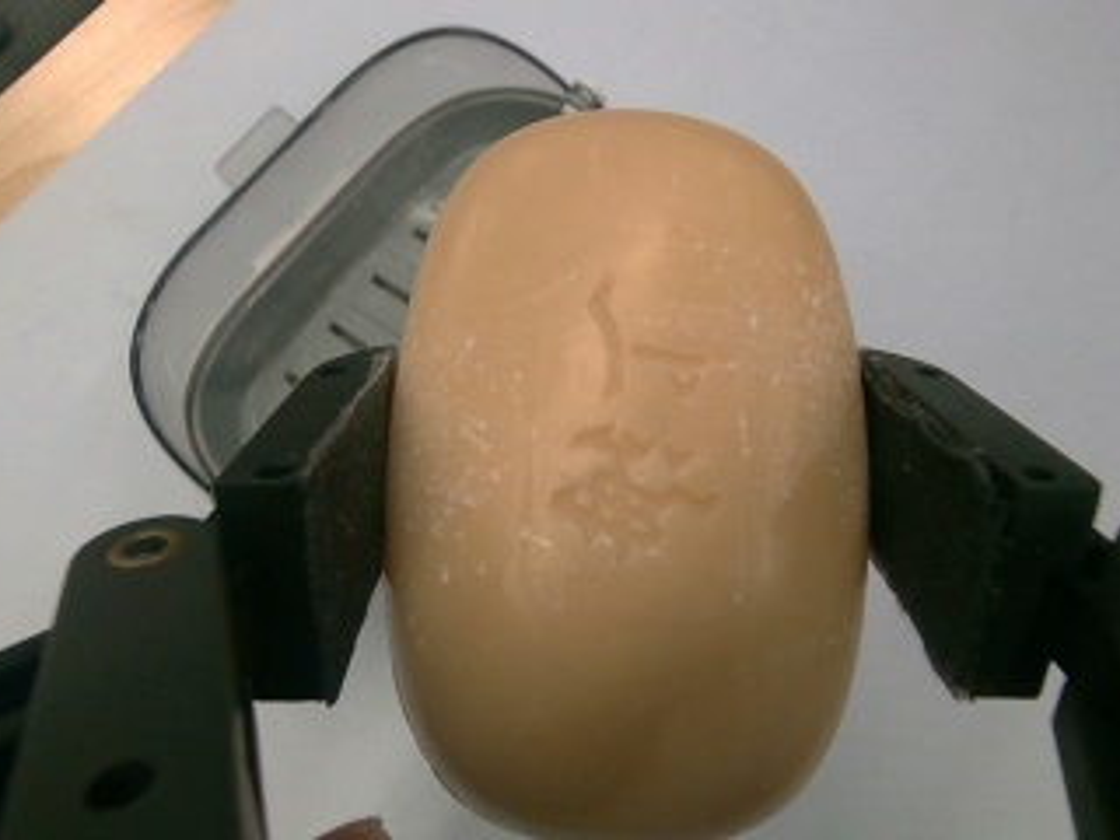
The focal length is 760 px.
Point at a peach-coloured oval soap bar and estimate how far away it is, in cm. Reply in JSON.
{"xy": [628, 453], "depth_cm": 7.6}
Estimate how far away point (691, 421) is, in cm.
7.7
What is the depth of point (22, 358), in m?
0.22
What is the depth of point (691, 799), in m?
0.08
